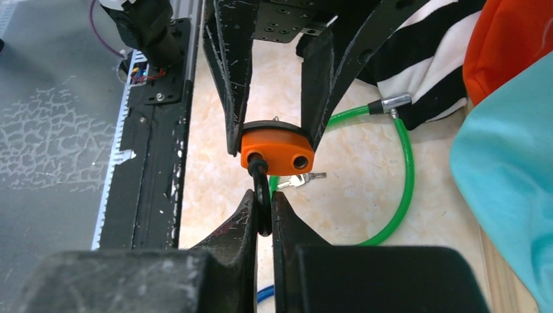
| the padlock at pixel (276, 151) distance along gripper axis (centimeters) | 2.3 |
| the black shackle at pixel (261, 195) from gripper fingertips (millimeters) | 19 |
